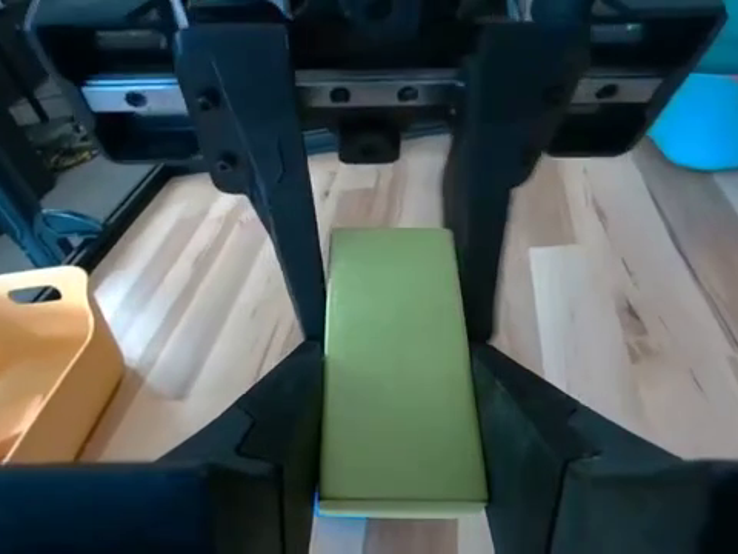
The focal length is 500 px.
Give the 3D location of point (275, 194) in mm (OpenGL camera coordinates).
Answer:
(-21, 18, -111)

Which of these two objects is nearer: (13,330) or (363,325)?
(363,325)

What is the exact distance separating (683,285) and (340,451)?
0.942 feet

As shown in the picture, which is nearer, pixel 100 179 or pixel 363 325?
pixel 363 325

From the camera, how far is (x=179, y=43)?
0.113m

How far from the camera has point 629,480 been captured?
5.2cm

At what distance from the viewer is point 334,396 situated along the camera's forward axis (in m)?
0.092

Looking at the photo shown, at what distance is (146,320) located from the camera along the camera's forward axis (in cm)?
40.1

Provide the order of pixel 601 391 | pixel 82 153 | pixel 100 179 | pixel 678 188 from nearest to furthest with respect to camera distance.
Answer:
pixel 601 391 < pixel 678 188 < pixel 100 179 < pixel 82 153

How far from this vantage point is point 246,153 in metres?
0.115

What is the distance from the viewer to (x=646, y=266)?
31.9cm

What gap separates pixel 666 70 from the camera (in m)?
0.145

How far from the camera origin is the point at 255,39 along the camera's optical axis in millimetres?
112

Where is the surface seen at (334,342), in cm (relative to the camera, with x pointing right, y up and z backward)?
(-0.7, -1.3, -9.9)

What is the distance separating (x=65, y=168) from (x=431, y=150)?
12.481ft

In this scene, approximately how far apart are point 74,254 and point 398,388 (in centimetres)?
50.7

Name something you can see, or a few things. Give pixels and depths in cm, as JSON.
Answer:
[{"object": "wooden table", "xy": [591, 310], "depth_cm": 30.2}, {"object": "long green block", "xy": [405, 370], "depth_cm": 9.6}]

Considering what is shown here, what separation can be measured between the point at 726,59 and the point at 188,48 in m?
0.488
